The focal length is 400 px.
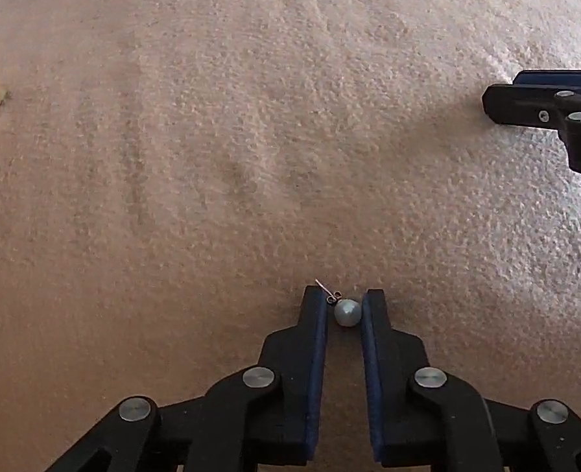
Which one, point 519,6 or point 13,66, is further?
point 519,6

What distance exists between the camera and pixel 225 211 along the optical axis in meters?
0.14

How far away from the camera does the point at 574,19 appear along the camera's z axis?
211 millimetres

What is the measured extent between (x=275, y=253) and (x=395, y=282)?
0.132 feet

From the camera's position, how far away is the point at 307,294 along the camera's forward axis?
0.380 feet

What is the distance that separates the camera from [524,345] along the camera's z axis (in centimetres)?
11.9

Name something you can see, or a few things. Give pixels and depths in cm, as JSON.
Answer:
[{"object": "pink blanket", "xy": [275, 115], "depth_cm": 15.6}, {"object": "pearl earring", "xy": [346, 312], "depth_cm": 11.9}]

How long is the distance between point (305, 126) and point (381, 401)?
4.34 inches

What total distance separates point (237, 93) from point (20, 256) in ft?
0.36

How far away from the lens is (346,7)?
19.0 cm

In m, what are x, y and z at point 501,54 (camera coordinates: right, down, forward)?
(0.115, -0.099, 0.181)

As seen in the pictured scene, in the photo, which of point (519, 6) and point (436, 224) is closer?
point (436, 224)

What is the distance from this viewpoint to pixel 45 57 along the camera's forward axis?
171 millimetres

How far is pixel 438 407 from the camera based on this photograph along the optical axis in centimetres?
6.9

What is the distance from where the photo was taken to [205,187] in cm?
14.1

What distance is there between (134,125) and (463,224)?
0.443 ft

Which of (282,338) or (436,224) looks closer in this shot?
(282,338)

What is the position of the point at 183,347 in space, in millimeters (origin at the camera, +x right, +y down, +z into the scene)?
(-33, 35, 117)
